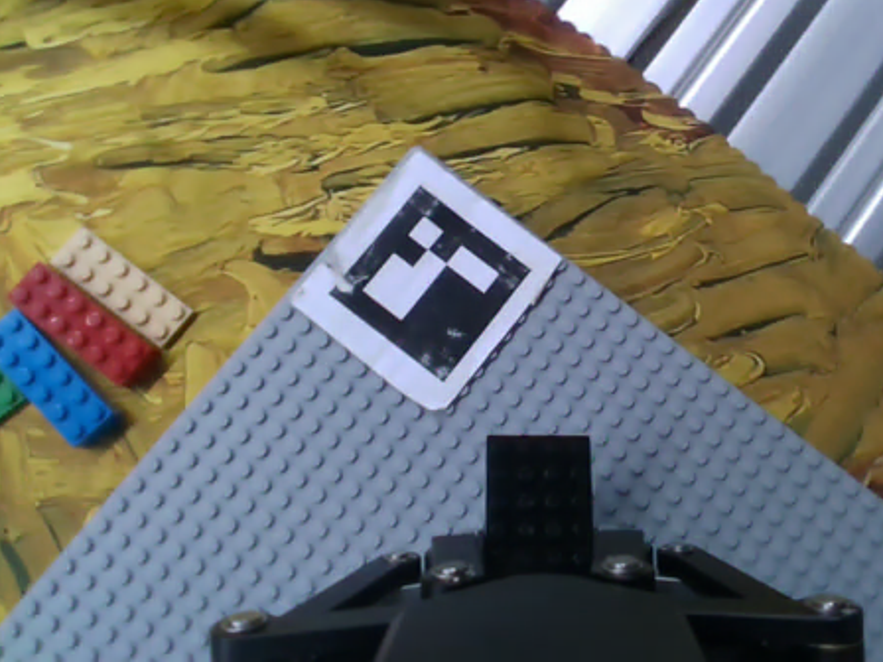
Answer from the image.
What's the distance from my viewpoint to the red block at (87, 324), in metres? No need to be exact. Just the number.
0.29
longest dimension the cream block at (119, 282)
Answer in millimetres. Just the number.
48
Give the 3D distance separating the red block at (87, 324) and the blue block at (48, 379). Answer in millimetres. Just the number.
21
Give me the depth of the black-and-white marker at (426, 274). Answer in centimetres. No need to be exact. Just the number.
31
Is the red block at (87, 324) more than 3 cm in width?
No.
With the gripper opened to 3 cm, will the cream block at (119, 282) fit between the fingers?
Yes.
